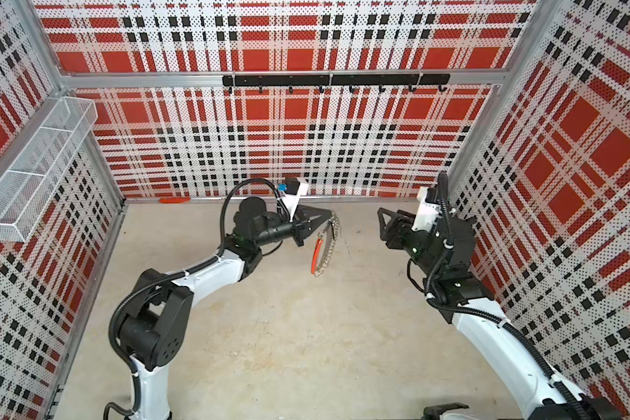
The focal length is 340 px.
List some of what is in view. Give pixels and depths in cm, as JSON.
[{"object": "black hook rail", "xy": [351, 80], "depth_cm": 90.4}, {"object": "white wire mesh basket", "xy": [13, 208], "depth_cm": 70.3}]
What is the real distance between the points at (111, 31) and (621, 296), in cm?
124.0
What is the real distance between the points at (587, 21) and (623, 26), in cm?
9.4
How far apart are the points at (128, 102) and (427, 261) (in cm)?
89.5
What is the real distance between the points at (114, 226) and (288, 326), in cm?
73.6
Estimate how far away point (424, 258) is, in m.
0.654
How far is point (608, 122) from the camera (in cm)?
67.0
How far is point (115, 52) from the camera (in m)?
0.882
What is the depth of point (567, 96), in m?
0.762
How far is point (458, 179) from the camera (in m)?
1.165
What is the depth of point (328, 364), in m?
0.864
